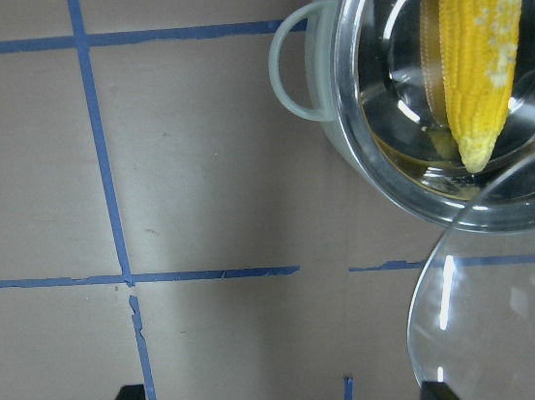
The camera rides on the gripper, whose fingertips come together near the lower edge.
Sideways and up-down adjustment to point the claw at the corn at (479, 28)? right by 5.5 in; up by 6.9 in
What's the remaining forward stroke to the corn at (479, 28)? approximately 6.1 in
